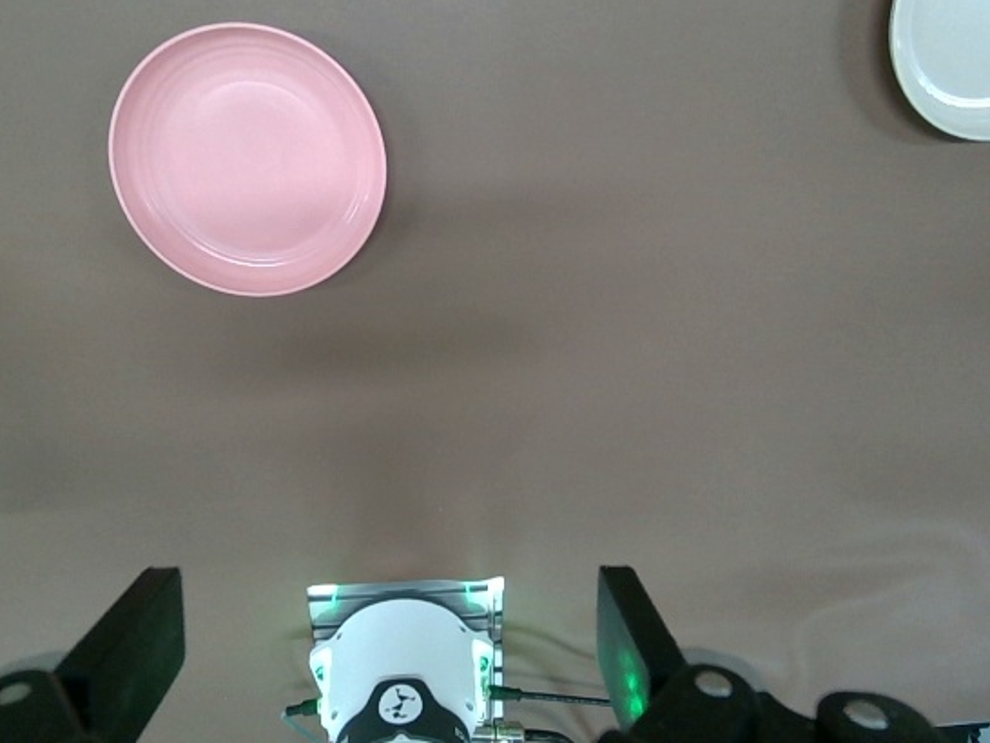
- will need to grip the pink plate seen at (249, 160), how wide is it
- 20.0 centimeters
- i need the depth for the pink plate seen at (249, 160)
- 52.8 centimeters
